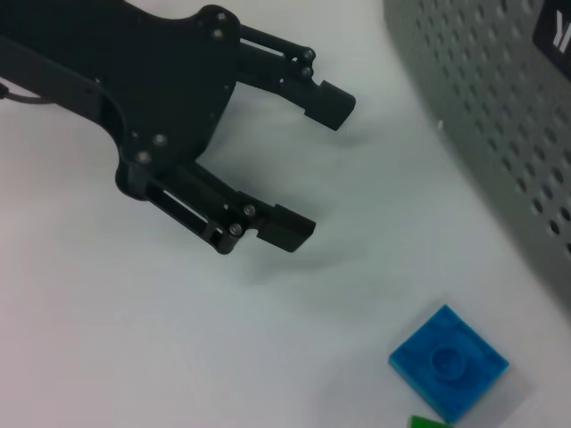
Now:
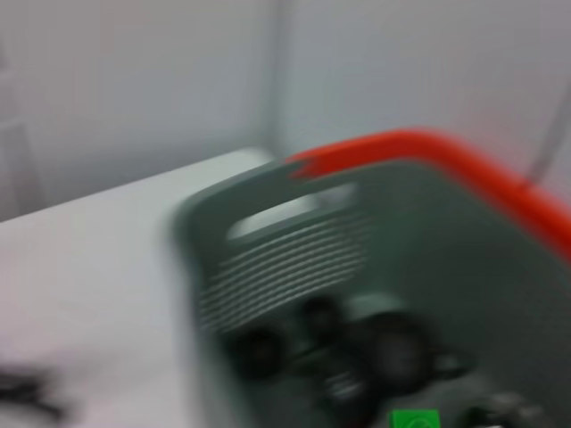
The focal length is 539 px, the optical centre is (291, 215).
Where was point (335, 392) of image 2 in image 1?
out of view
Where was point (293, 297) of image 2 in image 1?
out of view
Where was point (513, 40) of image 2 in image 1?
out of view
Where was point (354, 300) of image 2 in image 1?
out of view
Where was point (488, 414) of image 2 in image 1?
out of view
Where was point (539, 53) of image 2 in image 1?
out of view
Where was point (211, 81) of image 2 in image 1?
out of view
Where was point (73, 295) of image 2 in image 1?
out of view
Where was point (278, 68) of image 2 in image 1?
out of view
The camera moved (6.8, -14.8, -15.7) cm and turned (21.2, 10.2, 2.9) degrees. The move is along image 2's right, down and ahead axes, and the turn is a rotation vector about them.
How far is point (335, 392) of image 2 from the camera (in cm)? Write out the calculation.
Same point in image 1: out of view, so can't triangulate
Depth ≈ 47.5 cm
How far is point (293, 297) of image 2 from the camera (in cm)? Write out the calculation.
Same point in image 1: out of view, so can't triangulate
Depth ≈ 51.7 cm
